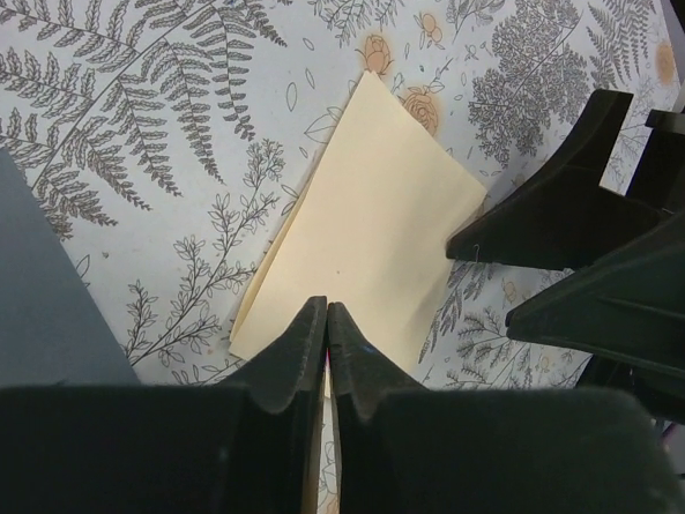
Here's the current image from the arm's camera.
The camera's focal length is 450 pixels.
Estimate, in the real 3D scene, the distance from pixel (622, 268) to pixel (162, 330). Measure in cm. about 17.4 cm
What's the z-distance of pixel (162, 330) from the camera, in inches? about 6.6 in
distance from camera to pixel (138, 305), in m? about 0.163 m
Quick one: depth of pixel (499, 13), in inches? about 10.9 in
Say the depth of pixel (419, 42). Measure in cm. about 24.0 cm
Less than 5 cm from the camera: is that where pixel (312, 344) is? no
